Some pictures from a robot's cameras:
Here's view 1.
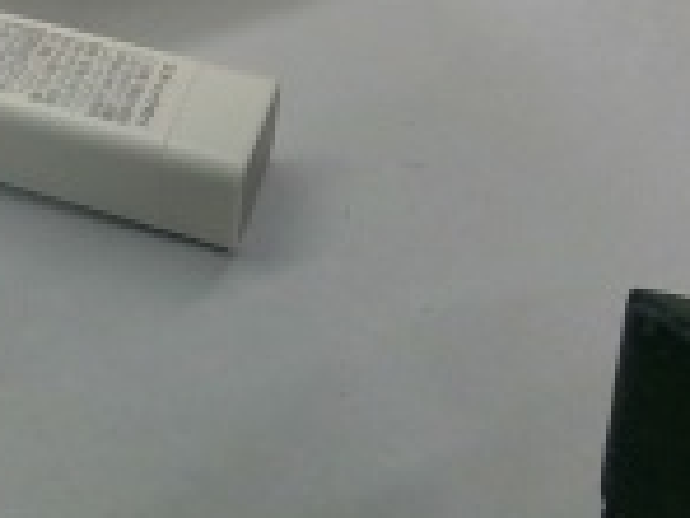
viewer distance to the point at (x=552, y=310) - 151 millimetres
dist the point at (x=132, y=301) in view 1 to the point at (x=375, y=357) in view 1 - 36 millimetres
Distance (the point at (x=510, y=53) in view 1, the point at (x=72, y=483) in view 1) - 102 millimetres
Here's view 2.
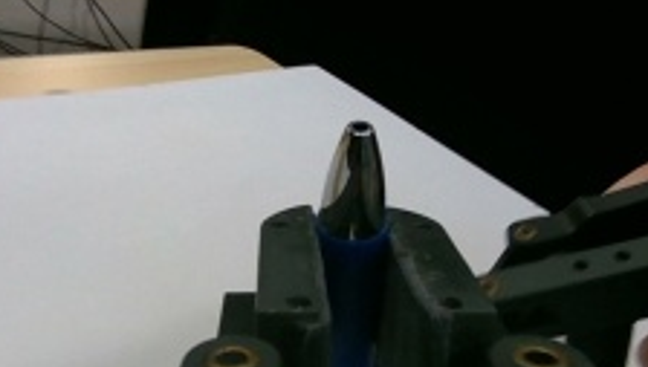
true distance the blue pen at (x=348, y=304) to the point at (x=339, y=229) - 14 millimetres
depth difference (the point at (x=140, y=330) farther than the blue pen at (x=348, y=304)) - 166 millimetres
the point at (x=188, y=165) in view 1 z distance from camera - 137 millimetres
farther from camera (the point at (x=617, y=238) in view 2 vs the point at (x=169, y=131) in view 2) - The point at (x=169, y=131) in view 2
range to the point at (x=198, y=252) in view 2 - 331 millimetres
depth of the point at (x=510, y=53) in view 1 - 178 millimetres
